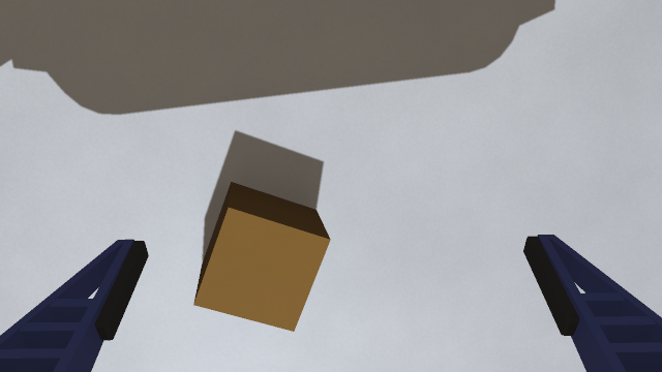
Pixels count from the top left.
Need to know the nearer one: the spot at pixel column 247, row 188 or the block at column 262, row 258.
block at column 262, row 258
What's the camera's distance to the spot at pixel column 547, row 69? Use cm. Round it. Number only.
17
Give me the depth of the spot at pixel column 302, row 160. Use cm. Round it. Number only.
16
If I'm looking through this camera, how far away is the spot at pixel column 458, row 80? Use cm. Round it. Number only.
16
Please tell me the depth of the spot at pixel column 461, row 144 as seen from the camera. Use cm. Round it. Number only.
17
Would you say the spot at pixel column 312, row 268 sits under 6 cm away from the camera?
no
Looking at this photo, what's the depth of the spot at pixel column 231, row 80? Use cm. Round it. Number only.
15
